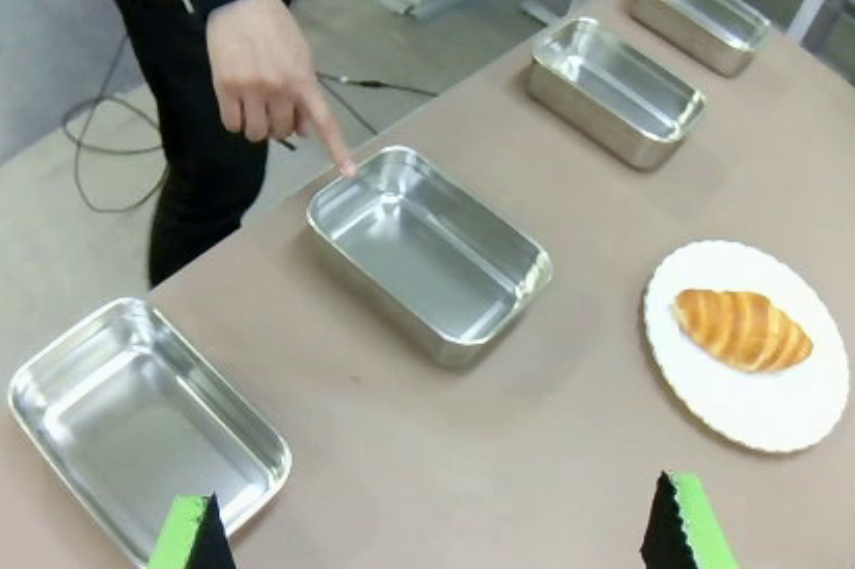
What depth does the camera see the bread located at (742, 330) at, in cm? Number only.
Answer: 60.7
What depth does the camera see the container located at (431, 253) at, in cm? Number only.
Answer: 64.2
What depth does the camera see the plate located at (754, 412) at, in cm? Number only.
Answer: 59.4
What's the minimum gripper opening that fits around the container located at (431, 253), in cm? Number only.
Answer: 18.3
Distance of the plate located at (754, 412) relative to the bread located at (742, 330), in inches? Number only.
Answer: 2.9
